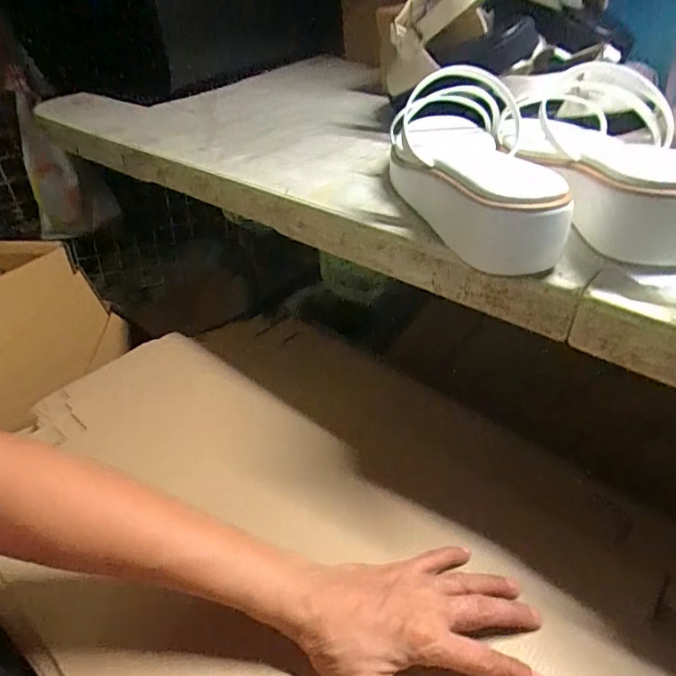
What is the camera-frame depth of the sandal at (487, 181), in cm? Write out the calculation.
Opposite edges: (423, 78), (543, 272)
True size across the view ≈ 18.6 cm
Size in the image = sqrt((543 - 423)^2 + (272 - 78)^2) = 228 px
Focal length ≈ 510 px
Distance = focal length * true size / size in the image = 510 * 18.6 / 228 = 41.6 cm
